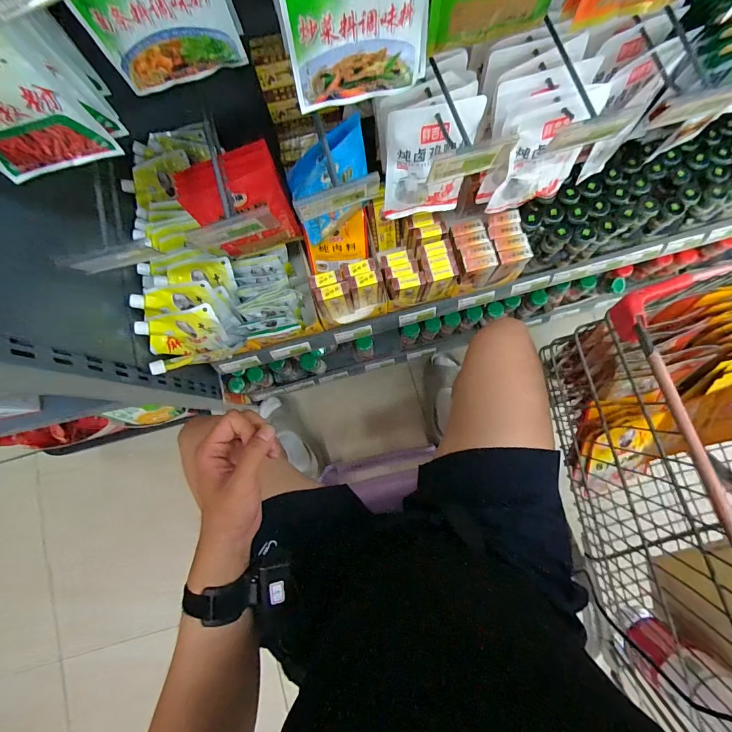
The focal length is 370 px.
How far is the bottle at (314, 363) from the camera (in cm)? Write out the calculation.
Opposite edges: (299, 364), (326, 364)
Actual size ~ 6.6 cm
Size in the image = 326 - 299 = 27 px
Distance from the camera = focal length * actual size / size in the image = 370 * 6.6 / 27 = 90.4 cm
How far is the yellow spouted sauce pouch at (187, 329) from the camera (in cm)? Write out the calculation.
Opposite edges: (134, 325), (241, 344)
Actual size ~ 18.0 cm
Size in the image = sqrt((241 - 134)**2 + (344 - 325)**2) = 109 px
Distance from the camera = focal length * actual size / size in the image = 370 * 18.0 / 109 = 61.1 cm
